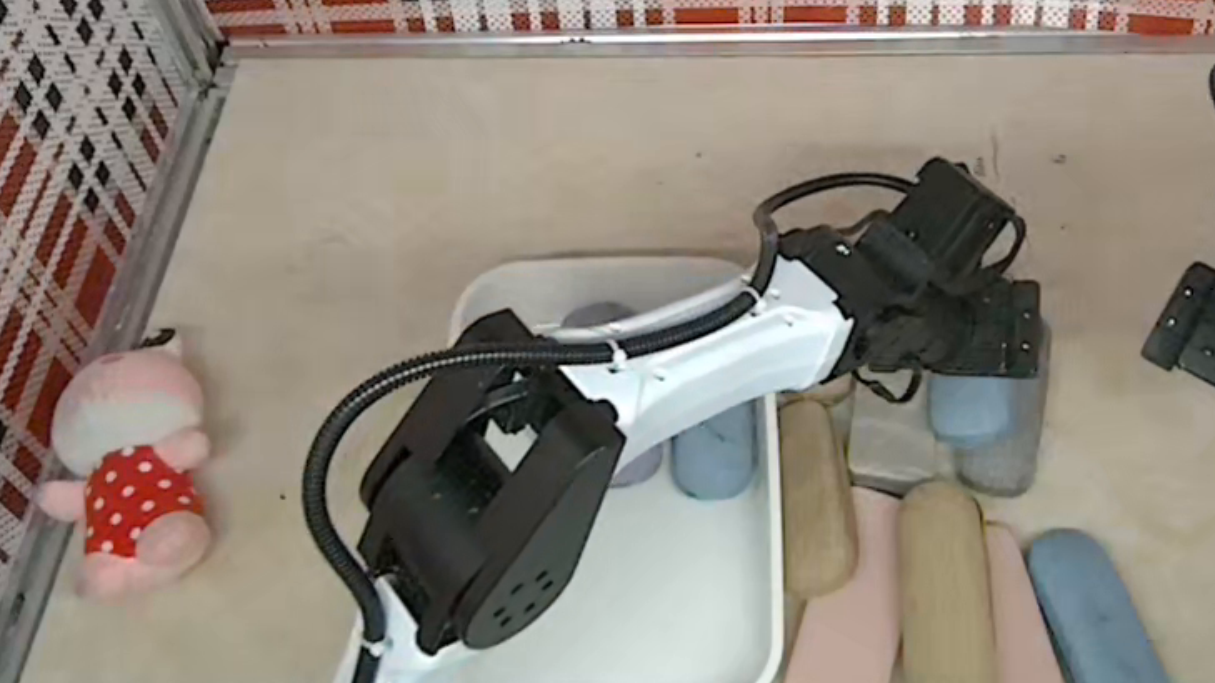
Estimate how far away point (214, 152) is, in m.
1.169
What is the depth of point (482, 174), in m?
1.129
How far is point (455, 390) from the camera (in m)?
0.550
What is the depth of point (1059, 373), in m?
0.990
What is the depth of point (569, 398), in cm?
54.9
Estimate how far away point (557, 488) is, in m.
0.514
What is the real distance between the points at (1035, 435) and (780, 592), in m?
0.251
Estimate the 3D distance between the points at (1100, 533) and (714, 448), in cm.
29.6
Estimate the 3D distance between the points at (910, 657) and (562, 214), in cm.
50.0
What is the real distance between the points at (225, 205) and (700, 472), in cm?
52.1
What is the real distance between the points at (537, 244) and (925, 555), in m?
0.442
